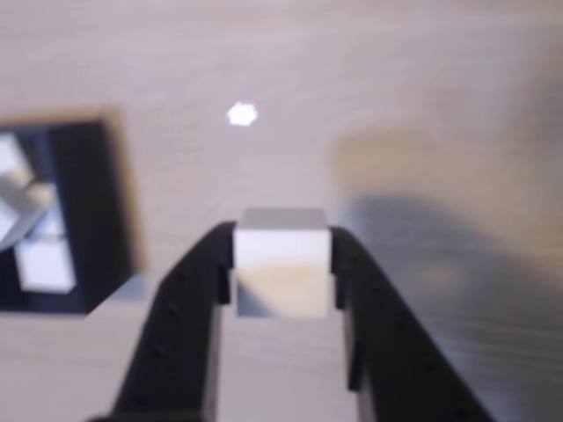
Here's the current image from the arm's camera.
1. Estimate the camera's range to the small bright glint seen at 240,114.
190mm.
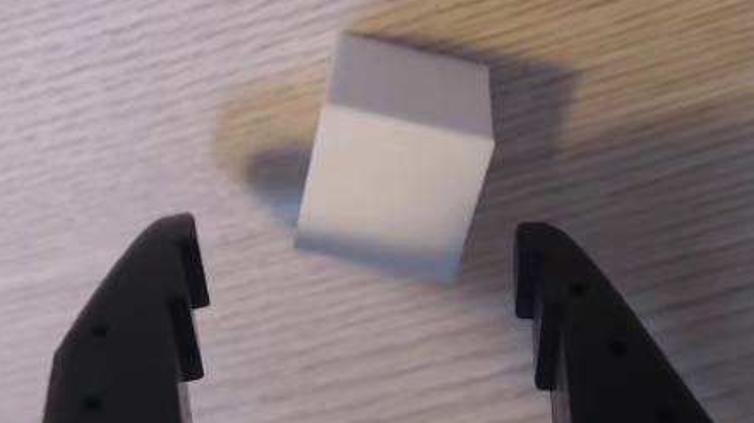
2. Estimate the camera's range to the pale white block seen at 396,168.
112mm.
